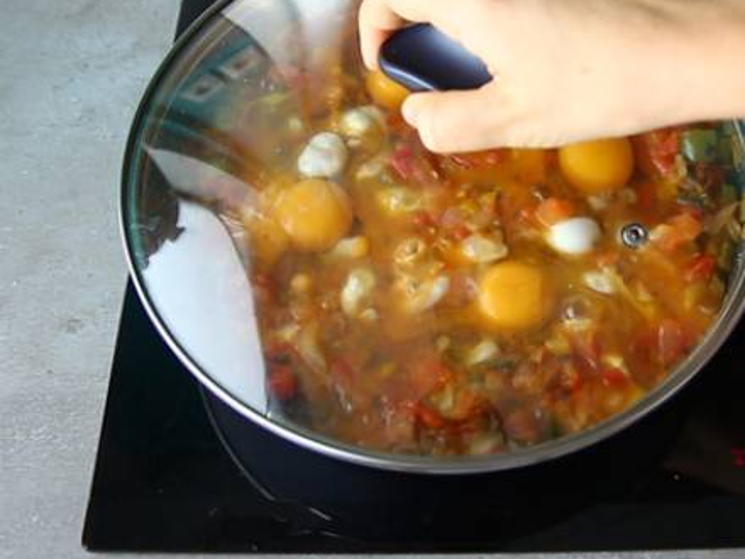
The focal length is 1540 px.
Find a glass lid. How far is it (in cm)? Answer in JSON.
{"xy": [413, 234], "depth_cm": 66.9}
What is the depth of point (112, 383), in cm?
65.4
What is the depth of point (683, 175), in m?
0.68
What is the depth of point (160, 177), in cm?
66.3
